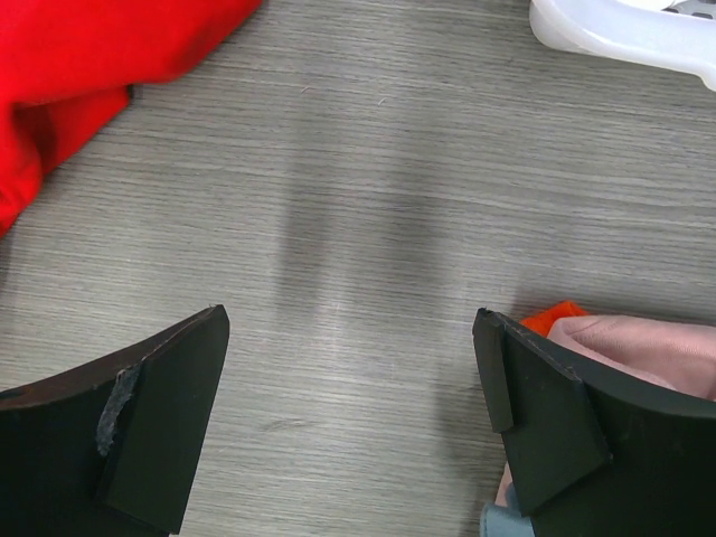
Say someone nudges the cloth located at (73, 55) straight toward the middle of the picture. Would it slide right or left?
right
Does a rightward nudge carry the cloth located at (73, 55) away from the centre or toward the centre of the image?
toward the centre
